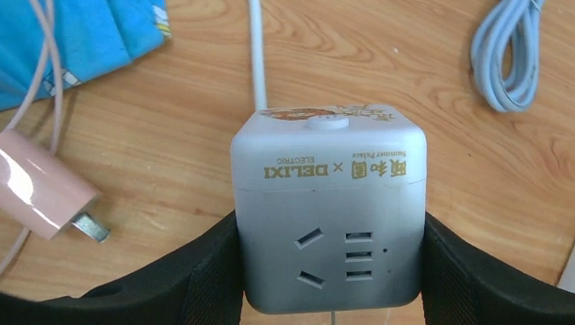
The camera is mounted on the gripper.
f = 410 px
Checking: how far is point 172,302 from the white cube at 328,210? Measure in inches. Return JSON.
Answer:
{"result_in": 1.9}
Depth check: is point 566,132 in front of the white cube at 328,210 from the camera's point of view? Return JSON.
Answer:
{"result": false}
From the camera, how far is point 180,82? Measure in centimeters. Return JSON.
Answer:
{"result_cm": 24.4}
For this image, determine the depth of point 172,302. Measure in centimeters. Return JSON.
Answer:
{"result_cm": 7.9}
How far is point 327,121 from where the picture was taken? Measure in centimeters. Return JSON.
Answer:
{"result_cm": 11.7}
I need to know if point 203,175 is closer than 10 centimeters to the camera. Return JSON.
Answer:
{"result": false}
